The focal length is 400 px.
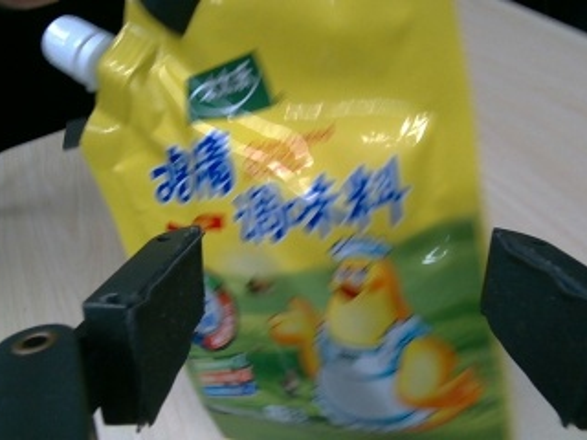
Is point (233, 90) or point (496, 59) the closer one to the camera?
point (233, 90)

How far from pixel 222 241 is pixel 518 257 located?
0.313ft

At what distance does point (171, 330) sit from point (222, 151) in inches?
3.07

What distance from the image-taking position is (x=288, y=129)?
138mm

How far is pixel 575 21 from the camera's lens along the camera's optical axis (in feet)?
3.547

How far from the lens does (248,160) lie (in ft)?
0.455

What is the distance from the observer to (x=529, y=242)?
0.086 m

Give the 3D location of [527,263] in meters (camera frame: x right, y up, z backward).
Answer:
(0.048, -0.009, -0.080)

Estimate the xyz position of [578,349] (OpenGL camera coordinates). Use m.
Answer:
(0.050, -0.023, -0.068)

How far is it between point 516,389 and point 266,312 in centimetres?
15.0

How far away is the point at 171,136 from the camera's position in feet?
0.483

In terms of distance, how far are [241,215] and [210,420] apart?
0.437ft

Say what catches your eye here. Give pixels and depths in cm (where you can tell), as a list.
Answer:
- pouch (310,220): 13.4 cm
- cap (74,48)

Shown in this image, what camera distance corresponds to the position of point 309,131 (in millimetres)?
136

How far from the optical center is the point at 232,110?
14.2cm

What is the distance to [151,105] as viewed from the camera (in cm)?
14.8

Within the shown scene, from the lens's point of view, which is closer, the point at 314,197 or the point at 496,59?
the point at 314,197

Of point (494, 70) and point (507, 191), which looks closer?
point (507, 191)
